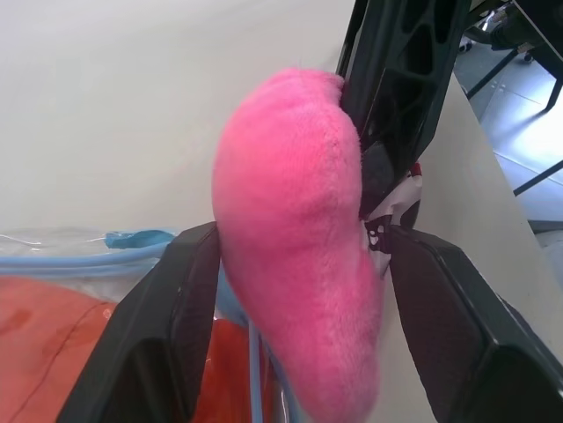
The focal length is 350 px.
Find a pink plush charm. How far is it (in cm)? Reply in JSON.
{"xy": [303, 279], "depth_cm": 7.9}
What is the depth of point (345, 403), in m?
0.08
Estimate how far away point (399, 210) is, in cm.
10.4
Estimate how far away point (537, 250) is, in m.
0.18
